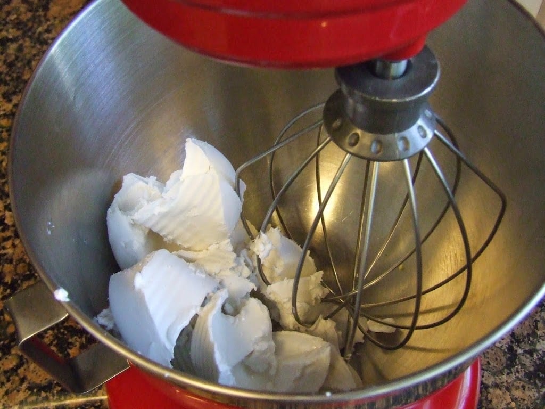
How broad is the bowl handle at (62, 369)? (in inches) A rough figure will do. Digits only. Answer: 1
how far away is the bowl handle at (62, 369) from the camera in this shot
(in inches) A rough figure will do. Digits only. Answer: 16
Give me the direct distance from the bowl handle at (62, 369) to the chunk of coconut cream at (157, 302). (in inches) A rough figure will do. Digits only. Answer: 2
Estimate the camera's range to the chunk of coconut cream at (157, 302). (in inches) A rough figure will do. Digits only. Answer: 17
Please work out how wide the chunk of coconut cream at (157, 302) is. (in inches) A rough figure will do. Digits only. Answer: 2
